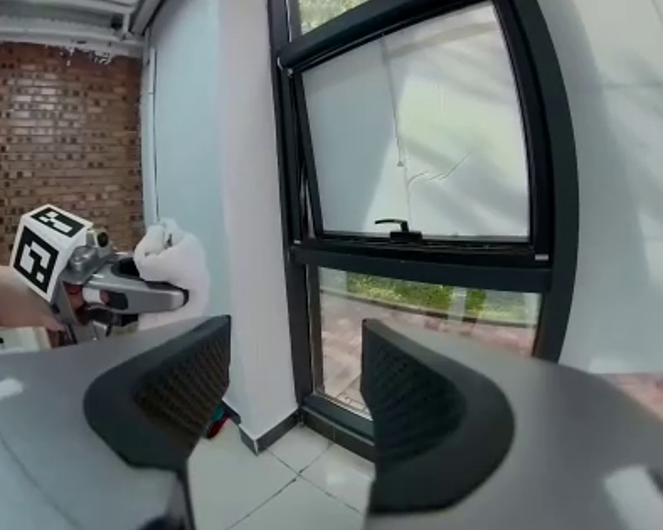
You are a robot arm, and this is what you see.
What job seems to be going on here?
Someone seems to be getting ready to wipe the window with a white cloth held in a gripper.

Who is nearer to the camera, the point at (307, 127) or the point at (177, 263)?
The point at (177, 263).

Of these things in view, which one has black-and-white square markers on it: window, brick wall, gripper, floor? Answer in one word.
Gripper

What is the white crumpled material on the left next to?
A pale wall

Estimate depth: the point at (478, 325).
84.1 cm.

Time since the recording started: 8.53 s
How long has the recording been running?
8.53 seconds

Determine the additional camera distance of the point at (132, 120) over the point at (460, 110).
66.1 cm.

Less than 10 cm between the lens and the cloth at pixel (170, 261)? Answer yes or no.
No.

